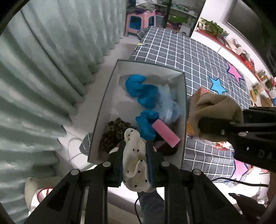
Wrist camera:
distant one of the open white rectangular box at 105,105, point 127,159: the open white rectangular box at 105,105
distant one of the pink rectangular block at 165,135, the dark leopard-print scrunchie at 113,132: the dark leopard-print scrunchie
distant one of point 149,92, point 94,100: point 94,100
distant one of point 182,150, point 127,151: point 182,150
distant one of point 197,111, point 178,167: point 178,167
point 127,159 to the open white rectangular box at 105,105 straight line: 189 mm
